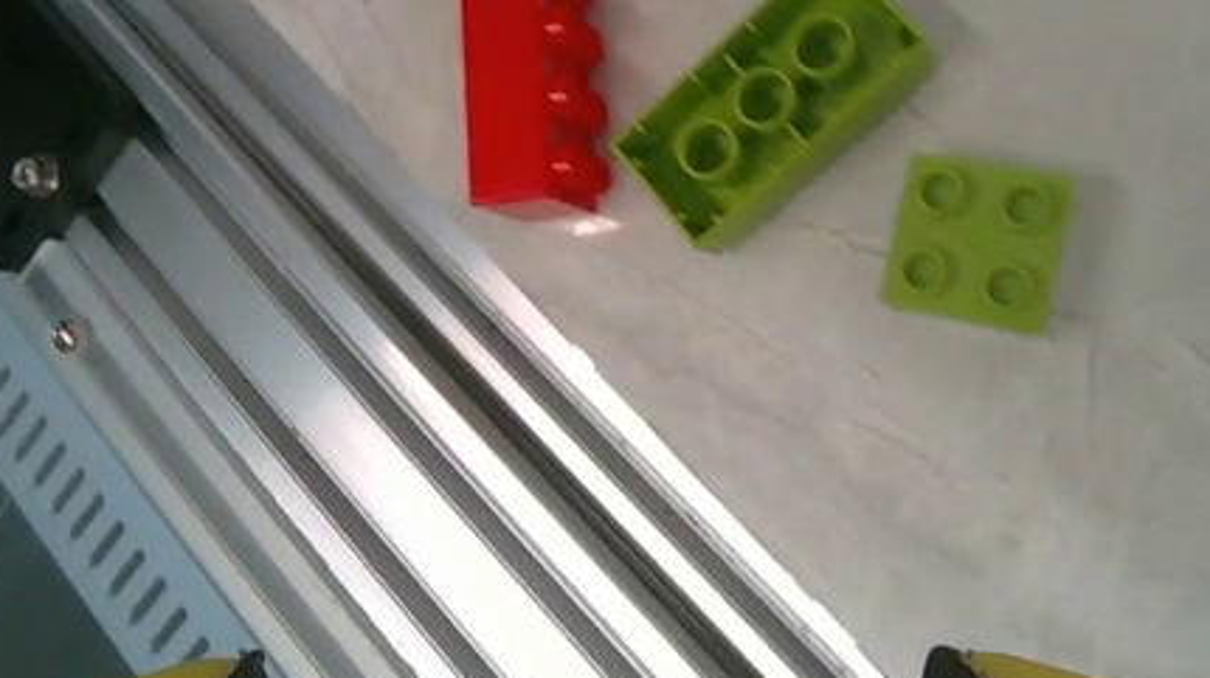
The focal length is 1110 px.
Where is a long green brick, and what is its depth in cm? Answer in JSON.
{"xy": [823, 60], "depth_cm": 23.6}
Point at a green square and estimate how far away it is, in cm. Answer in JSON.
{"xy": [977, 234], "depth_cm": 21.8}
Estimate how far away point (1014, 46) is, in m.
0.235
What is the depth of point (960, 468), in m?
0.235
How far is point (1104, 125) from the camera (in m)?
0.228
